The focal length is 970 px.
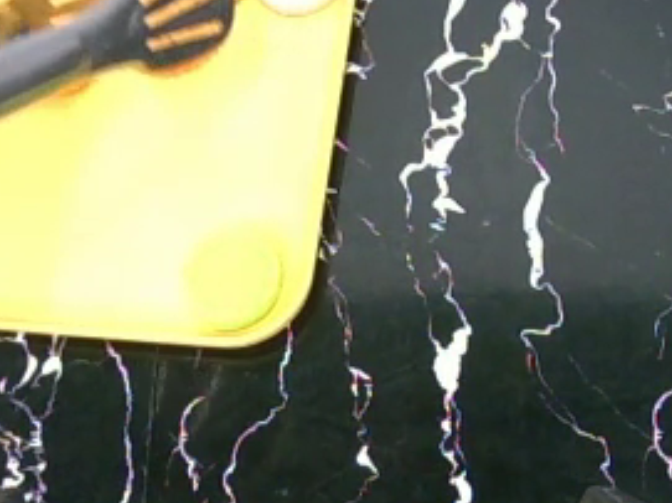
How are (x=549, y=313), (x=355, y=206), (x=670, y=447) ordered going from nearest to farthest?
(x=670, y=447) < (x=549, y=313) < (x=355, y=206)

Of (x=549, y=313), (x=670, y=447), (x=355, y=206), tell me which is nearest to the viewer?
(x=670, y=447)

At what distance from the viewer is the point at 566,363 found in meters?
0.389

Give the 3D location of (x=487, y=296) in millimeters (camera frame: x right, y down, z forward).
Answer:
(62, 19, 406)

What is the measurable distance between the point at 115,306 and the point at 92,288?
14mm

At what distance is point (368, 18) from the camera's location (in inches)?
18.57

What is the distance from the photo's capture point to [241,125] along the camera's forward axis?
45.6cm

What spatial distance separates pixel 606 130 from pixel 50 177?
252 mm

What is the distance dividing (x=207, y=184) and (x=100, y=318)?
7.7 cm

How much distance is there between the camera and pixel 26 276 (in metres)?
0.443

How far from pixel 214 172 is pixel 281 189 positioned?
0.034 meters

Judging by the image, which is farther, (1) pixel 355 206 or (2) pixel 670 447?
(1) pixel 355 206

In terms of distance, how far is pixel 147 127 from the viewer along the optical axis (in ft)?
1.523

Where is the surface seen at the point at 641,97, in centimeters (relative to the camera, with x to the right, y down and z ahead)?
(13.0, -6.5, 43.2)

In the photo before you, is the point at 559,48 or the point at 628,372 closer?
the point at 628,372

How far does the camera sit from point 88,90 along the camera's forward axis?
0.478 m

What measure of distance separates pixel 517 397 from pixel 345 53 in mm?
178

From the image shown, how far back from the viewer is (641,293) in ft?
1.298

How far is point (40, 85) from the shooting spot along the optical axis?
0.318 m

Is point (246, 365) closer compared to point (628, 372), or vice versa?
point (628, 372)

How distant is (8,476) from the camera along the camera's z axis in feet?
1.334

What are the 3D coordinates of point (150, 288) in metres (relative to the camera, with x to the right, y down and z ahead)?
(-0.082, 0.017, 0.430)

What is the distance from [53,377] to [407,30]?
0.740 feet
